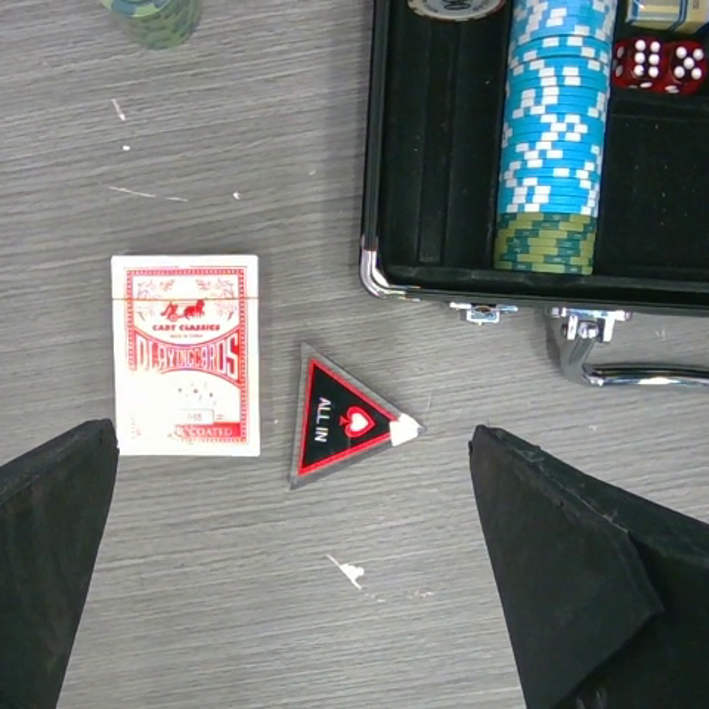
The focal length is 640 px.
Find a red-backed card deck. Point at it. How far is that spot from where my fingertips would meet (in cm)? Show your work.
Where the fingertips would meet: pixel (288, 434), depth ≈ 14.9 cm
Red-backed card deck: pixel (183, 296), depth ≈ 28.4 cm
Ahead = object depth - fingertip depth = 28.4 - 14.9 = 13.5 cm
Right of the fingertips ≈ -5.0 cm
Down from the fingertips ≈ -4.5 cm
Total distance = √(ahead² + right² + down²) = √(13.5² + (-5.0)² + (-4.5)²) = 15.1 cm
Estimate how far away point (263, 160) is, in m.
0.296
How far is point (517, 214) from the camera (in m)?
0.254
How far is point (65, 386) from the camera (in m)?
0.308
